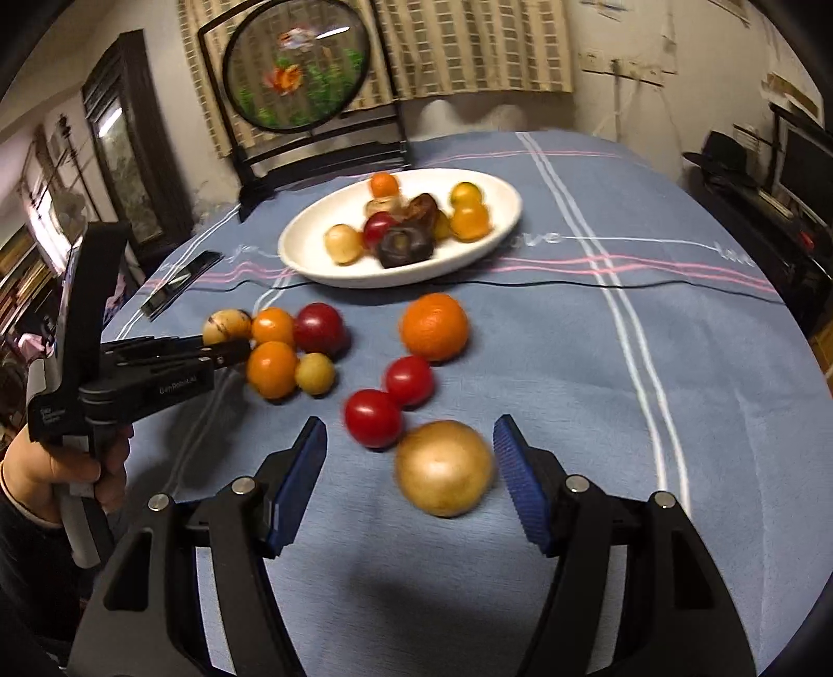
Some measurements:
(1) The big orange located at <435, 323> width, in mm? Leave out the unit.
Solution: 41
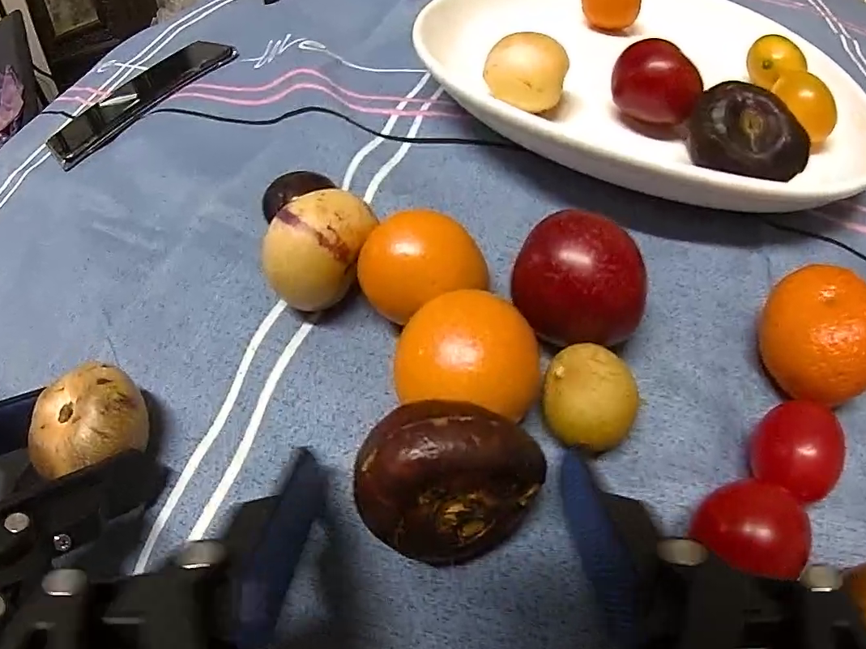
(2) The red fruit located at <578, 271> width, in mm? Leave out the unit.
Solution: 37
